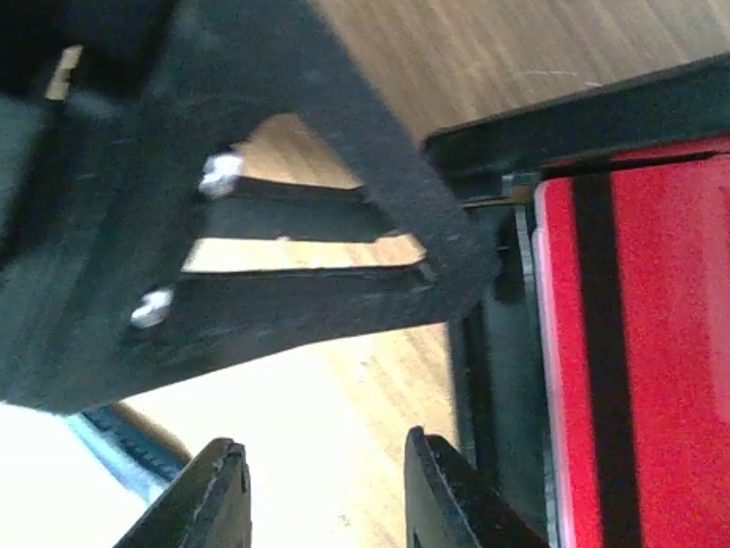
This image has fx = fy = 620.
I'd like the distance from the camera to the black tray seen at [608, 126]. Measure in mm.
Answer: 88
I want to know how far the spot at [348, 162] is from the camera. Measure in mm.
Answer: 83
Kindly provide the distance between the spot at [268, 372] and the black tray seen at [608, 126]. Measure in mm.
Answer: 111
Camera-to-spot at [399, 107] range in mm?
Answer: 155
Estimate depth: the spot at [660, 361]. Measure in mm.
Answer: 128
